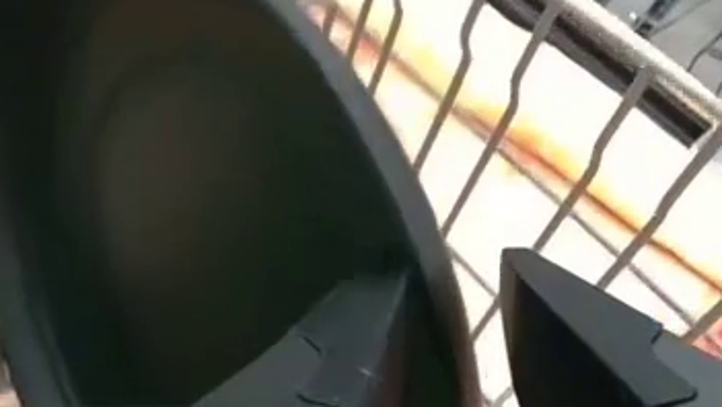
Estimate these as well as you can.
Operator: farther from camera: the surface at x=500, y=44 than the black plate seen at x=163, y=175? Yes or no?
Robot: yes
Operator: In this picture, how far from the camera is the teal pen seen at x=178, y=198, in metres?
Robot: This photo doesn't show any teal pen.
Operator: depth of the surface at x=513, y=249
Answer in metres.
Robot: 0.105 m, roughly.
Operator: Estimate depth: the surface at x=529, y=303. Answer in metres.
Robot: 0.087 m or so.
